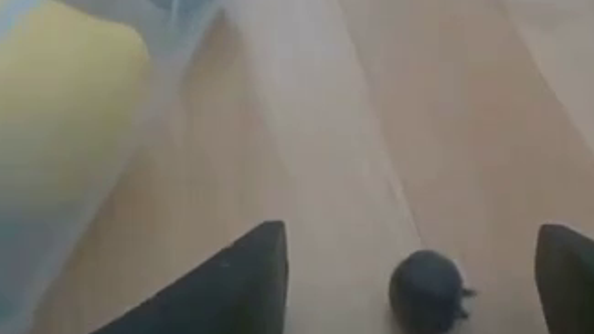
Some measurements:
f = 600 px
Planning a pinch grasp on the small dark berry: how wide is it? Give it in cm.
1.6 centimetres
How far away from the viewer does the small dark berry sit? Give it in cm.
11.6 centimetres
